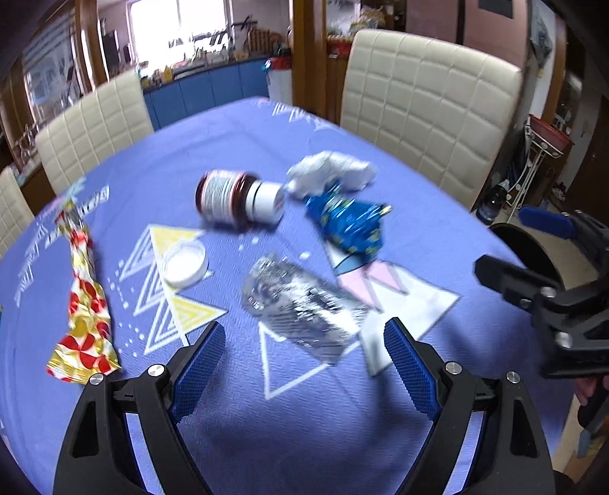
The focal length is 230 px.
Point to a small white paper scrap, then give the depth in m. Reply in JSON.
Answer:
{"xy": [375, 343], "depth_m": 0.134}

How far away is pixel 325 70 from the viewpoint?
1286mm

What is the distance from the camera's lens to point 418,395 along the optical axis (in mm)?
70

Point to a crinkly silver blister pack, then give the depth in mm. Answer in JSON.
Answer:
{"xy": [301, 301], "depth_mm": 129}

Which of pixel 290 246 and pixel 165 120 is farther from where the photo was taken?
pixel 165 120

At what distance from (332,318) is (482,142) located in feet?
1.249

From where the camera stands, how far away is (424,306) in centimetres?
14.6

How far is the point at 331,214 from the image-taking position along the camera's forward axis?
0.549 ft

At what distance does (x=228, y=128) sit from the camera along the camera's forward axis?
1.145 feet

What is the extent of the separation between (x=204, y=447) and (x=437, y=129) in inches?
20.66

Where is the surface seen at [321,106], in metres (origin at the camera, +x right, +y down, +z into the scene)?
(0.131, -1.205, 1.566)

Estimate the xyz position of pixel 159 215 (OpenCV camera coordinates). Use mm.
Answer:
(-158, -47, 216)

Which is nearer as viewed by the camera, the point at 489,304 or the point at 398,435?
the point at 398,435

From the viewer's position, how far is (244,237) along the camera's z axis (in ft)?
0.621

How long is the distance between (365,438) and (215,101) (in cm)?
320.2

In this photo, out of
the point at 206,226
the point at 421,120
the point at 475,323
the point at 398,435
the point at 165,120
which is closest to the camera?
the point at 398,435

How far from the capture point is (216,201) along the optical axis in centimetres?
16.8

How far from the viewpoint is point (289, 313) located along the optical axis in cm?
12.6

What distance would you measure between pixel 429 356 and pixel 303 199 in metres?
0.175

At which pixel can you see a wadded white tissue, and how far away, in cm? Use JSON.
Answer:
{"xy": [329, 173], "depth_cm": 18.9}
